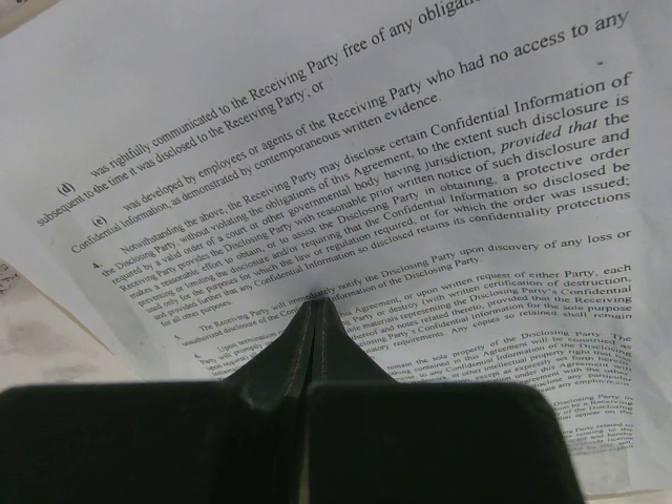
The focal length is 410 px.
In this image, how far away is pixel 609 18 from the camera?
90 millimetres

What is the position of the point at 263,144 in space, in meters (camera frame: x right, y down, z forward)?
(-0.021, -0.031, 0.113)

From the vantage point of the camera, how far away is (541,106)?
10.2 centimetres

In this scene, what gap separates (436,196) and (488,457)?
0.098m

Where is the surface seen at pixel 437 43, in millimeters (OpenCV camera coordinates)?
(23, -49, 94)

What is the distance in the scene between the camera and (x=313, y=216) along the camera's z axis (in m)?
0.127

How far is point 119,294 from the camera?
153mm

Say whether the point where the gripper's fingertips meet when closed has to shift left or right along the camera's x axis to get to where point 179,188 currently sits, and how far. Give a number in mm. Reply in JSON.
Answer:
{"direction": "left", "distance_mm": 42}

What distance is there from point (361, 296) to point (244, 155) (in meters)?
0.063

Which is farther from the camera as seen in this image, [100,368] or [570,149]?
[100,368]

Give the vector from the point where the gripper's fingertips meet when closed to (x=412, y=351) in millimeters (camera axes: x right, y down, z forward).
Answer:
(36, 19, 14)

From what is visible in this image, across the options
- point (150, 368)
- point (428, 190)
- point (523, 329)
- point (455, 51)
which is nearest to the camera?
point (455, 51)

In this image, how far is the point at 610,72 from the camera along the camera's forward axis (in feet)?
0.318

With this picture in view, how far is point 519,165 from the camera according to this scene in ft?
0.367

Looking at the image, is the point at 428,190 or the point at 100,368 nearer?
the point at 428,190

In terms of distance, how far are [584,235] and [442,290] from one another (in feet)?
0.153

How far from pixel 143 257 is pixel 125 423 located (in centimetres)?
12.2

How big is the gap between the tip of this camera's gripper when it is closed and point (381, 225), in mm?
41

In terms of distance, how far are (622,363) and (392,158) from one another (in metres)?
0.128

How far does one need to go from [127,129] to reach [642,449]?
10.04 inches

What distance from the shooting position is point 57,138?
11.6 centimetres

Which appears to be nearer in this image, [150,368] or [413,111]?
[413,111]

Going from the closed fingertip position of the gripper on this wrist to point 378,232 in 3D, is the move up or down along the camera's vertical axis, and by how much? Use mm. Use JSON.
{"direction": "up", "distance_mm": 26}

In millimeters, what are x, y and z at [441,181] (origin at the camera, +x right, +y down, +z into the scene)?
(29, -22, 117)

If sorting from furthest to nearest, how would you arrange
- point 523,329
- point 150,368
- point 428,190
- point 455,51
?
point 150,368, point 523,329, point 428,190, point 455,51

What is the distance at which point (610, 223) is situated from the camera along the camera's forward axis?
0.121 metres

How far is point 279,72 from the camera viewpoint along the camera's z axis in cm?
10.1
